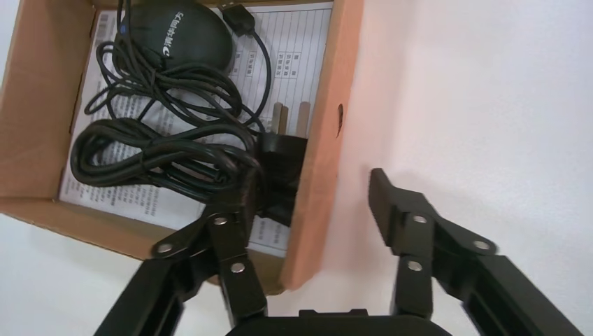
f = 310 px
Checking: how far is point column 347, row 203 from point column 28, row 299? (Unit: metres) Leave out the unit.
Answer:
0.286
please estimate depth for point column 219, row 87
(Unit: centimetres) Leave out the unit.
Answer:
19.3
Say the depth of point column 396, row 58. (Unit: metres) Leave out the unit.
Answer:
0.176
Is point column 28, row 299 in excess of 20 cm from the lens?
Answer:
yes
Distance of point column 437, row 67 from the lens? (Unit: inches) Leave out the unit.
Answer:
6.6
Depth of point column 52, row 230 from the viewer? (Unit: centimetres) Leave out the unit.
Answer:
19.4
